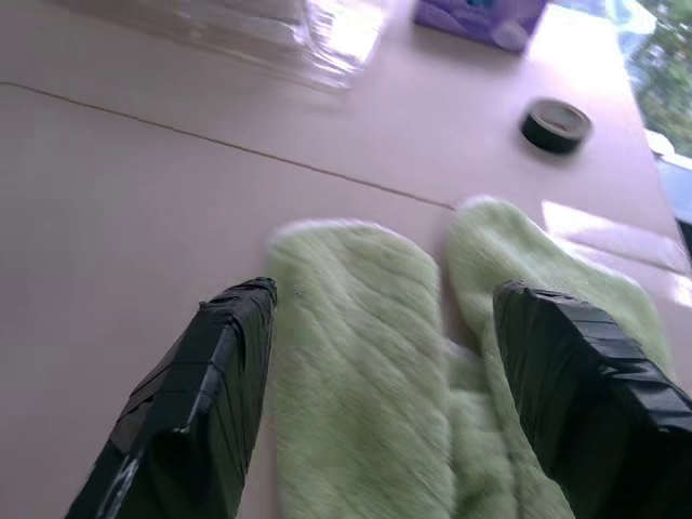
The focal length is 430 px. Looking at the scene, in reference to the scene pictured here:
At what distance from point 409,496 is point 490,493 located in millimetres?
28

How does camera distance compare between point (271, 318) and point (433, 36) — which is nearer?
point (271, 318)

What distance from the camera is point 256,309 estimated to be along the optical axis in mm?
85

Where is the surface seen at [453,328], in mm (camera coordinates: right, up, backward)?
(51, -32, -196)

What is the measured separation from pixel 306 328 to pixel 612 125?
0.309 metres

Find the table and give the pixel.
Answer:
(119, 207)

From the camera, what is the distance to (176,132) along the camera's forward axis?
259 millimetres

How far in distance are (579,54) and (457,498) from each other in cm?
41.0

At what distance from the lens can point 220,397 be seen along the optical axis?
62mm

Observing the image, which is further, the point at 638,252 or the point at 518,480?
the point at 638,252

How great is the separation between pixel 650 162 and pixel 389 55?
21.1cm

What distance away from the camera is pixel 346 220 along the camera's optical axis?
0.772ft

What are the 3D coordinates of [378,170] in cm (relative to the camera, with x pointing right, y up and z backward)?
(2.3, 5.5, -26.5)

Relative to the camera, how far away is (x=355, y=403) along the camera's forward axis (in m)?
0.154

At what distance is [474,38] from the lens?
382 millimetres

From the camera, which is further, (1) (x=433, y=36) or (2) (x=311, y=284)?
(1) (x=433, y=36)

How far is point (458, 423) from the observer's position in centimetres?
15.4

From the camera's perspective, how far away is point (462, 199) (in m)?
0.257
